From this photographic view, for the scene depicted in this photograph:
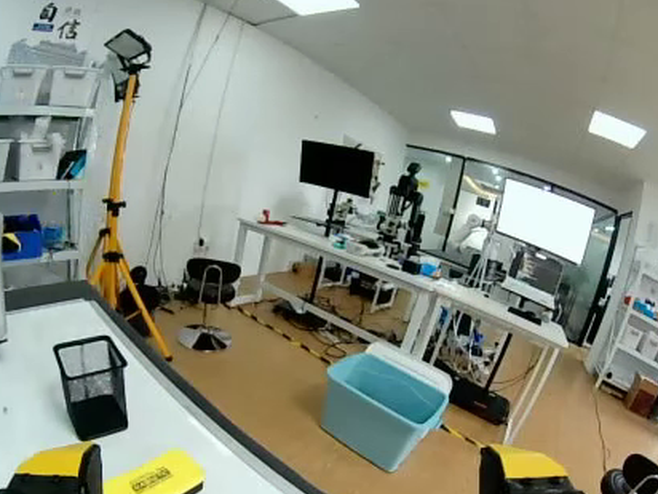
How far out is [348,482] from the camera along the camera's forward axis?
117.0 cm

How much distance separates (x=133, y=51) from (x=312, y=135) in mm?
2698

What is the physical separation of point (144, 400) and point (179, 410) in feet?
0.176

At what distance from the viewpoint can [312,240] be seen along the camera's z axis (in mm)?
2323

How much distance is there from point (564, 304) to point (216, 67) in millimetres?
5531

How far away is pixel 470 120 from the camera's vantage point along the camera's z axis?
14.068 ft

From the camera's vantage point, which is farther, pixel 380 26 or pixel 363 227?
pixel 363 227

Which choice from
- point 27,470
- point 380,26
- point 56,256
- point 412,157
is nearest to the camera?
point 27,470

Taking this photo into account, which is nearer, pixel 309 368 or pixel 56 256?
pixel 56 256

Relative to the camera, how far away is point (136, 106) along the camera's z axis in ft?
6.961

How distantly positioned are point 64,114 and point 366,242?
2226 millimetres

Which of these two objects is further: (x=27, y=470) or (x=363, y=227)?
(x=363, y=227)

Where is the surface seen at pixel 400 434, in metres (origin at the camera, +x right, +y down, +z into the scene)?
(0.314, 0.753, 1.214)

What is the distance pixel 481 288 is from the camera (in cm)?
247.3

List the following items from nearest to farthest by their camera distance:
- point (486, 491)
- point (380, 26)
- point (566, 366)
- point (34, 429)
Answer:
point (486, 491)
point (34, 429)
point (380, 26)
point (566, 366)

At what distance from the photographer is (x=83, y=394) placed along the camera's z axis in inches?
10.26

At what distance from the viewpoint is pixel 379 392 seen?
161.1 cm

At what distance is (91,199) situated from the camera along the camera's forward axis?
1.991 meters

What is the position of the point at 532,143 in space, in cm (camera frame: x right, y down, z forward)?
(302.4, -165.5, 418.7)

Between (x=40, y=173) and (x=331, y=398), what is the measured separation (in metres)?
1.961

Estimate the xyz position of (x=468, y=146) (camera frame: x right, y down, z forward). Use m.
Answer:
(2.428, -1.811, 5.335)

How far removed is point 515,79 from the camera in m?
2.714

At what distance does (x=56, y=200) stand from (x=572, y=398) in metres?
4.557
